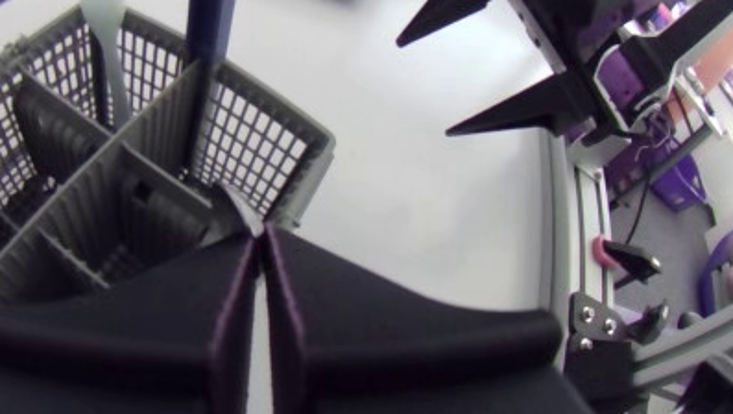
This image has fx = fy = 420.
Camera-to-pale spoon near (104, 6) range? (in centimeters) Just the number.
15.4
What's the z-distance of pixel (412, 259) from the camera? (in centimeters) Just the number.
32.5
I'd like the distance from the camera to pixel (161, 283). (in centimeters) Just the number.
6.1
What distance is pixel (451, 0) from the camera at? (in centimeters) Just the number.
23.3
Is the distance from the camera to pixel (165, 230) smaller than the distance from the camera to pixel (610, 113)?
yes
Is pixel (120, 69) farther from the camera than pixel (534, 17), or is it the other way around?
pixel (534, 17)
